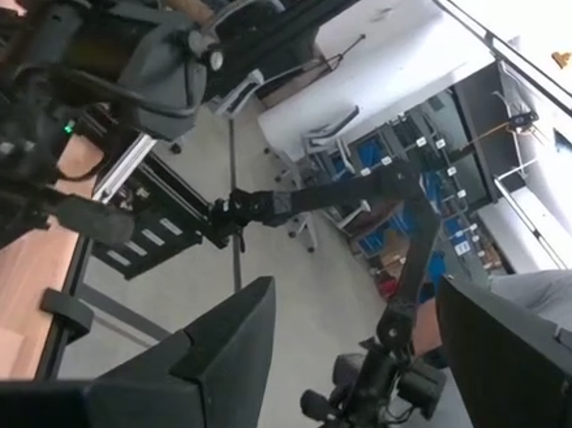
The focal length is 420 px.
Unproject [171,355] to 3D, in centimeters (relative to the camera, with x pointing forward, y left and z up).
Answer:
(6.6, 1.7, -2.2)

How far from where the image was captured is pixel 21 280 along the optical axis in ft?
1.478

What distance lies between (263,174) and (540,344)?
180.00 inches

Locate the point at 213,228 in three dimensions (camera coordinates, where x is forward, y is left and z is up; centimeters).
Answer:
(83.5, 13.9, -2.8)

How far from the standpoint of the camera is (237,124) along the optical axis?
473.8 cm

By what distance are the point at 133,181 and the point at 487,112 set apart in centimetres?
490.4

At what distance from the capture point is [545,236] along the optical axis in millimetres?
4534

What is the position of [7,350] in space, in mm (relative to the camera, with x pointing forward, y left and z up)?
(402, 252, -124)

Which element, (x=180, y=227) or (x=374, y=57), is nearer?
(x=180, y=227)

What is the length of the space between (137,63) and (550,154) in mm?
5280

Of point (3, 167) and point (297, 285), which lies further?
point (297, 285)

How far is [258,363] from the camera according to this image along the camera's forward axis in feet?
0.282

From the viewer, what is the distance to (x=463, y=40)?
4.617 m

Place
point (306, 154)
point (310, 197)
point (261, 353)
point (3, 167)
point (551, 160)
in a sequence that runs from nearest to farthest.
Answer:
point (261, 353) < point (3, 167) < point (310, 197) < point (551, 160) < point (306, 154)

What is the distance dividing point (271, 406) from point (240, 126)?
3.178 metres

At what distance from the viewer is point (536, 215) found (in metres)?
4.603

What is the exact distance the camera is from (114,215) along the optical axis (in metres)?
0.278

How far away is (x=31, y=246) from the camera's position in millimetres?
482

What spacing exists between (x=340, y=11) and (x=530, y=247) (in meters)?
4.926

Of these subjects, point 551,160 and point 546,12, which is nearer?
point 546,12

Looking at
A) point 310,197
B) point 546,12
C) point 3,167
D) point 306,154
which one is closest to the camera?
point 3,167

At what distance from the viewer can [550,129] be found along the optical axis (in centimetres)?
440.4

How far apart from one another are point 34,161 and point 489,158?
5.243 metres
